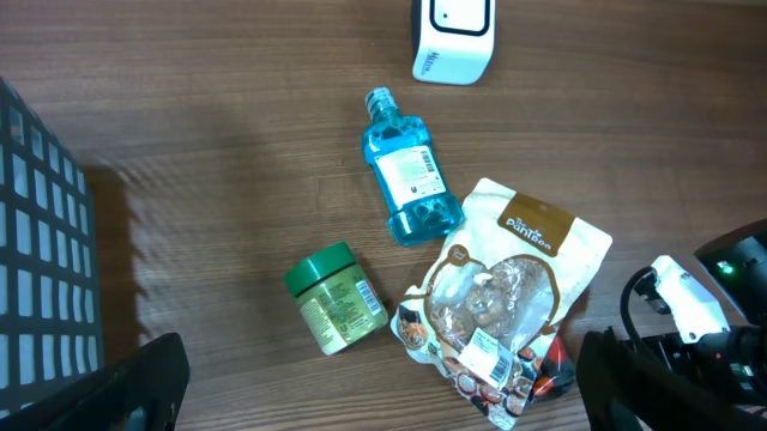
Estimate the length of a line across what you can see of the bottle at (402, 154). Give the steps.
True size ≈ 17.4 cm
Opposite edges: (379, 87), (432, 237)
Size in pixels = √((432 − 379)² + (237 − 87)²) = 159 px
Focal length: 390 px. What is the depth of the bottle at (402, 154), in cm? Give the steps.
Distance from the camera = focal length × true size / size in pixels = 390 × 17.4 / 159 = 42.7 cm
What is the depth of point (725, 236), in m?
0.295
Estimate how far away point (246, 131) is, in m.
0.422
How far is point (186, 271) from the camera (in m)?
0.371
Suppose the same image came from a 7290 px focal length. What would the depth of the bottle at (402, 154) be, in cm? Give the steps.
Distance from the camera = focal length × true size / size in pixels = 7290 × 17.4 / 159 = 797.8 cm
